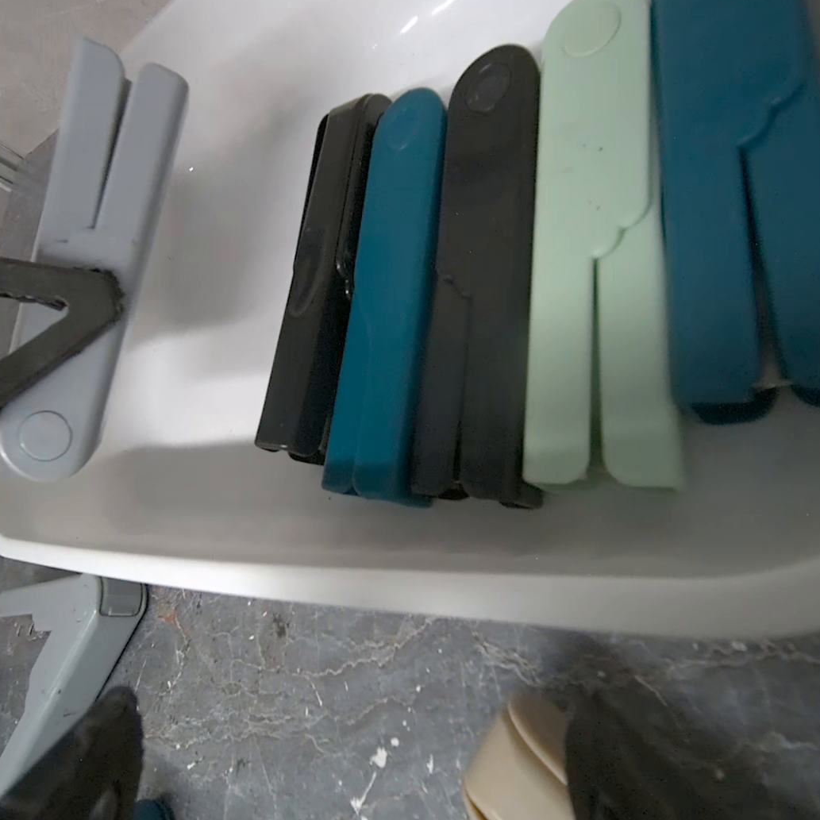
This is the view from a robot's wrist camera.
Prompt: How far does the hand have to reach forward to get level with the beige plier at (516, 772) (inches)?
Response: Around 0.6 inches.

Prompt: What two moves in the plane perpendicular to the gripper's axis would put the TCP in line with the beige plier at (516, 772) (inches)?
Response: Right 1.4 inches / down 1.6 inches.

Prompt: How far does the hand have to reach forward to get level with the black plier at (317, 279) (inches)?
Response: Around 5.4 inches.

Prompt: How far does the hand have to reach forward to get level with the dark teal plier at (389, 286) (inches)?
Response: Around 4.7 inches.

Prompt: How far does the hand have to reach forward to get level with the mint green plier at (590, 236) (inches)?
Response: Around 3.5 inches.

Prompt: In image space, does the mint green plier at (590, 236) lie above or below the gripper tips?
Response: Above.

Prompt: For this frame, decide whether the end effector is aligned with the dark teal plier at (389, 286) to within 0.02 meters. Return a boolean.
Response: False

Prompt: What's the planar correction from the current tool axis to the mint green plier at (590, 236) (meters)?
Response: Right 0.062 meters / up 0.062 meters.

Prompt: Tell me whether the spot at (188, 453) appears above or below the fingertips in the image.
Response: Above.

